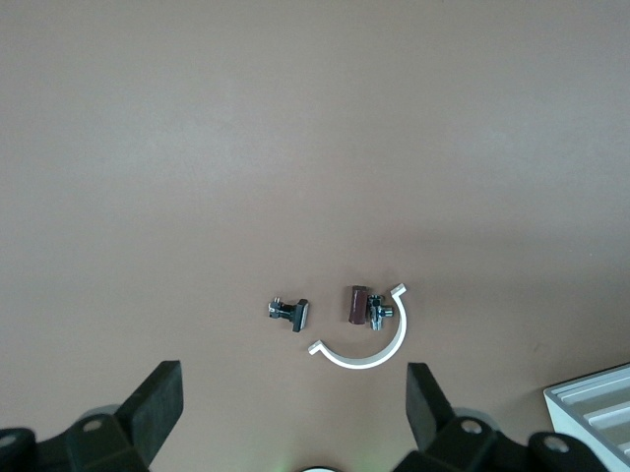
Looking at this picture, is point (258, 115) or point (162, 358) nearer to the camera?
point (258, 115)

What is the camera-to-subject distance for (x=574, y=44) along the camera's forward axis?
597mm

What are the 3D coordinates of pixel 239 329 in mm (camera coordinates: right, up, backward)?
(-139, -159, -674)

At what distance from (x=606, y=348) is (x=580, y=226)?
0.229 m

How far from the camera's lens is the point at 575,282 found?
0.654m

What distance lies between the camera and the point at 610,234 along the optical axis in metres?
0.641

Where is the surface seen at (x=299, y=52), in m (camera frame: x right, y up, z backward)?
(-0.029, 0.299, -0.603)

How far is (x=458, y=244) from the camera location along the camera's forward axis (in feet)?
2.120

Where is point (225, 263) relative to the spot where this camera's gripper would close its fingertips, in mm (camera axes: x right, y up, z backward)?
(-148, 23, -492)

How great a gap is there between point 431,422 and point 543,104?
2.144 ft

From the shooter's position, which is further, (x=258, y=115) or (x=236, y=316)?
(x=236, y=316)

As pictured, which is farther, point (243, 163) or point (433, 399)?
point (243, 163)

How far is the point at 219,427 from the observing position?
70.2 cm

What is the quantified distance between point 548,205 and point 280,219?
0.451 meters

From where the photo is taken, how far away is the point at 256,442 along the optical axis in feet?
2.315

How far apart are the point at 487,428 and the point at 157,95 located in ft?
2.172

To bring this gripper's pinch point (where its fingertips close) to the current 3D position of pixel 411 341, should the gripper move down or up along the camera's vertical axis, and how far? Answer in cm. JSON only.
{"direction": "down", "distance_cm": 11.7}

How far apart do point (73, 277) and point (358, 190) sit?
520 mm

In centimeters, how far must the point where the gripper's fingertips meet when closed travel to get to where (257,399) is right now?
58.5

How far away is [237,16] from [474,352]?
69.0 centimetres

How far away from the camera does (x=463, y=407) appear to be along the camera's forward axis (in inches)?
27.19

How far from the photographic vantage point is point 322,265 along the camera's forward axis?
0.655 m

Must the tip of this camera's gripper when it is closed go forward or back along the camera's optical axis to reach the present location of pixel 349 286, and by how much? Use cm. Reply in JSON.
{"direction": "forward", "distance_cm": 49.5}

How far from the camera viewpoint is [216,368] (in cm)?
68.5

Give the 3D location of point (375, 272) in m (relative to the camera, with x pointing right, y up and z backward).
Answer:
(0.098, -0.056, -0.655)
